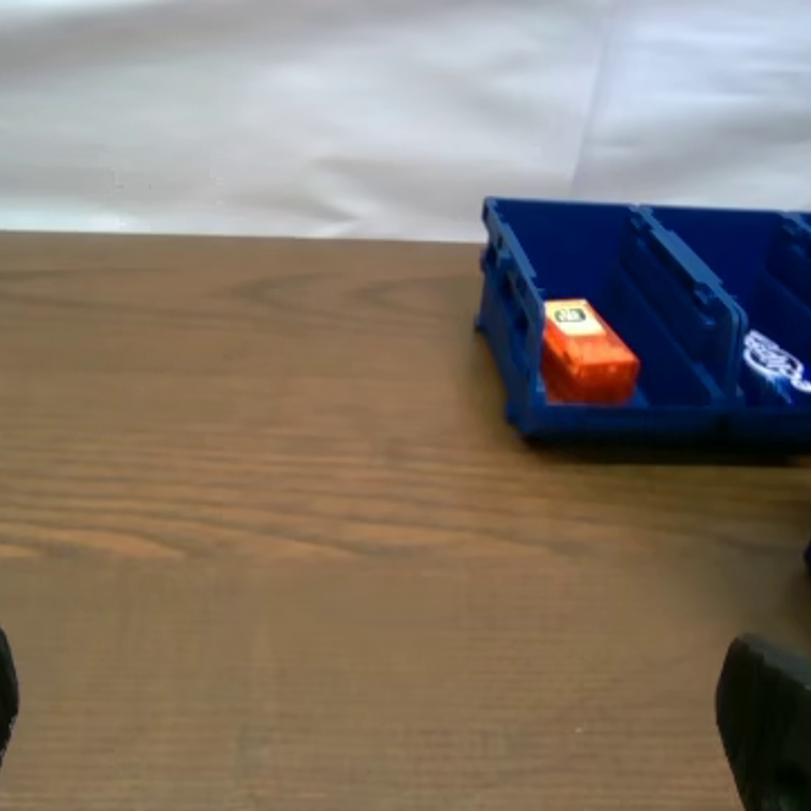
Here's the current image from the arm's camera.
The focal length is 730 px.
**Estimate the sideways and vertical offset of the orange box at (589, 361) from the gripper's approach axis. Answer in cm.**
right: 10.3; down: 7.2

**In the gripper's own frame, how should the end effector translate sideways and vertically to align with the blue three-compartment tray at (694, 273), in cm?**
right: 15.9; down: 3.3

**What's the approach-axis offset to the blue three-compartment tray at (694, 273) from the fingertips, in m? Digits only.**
0.310

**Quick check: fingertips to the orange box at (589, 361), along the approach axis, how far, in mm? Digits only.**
281

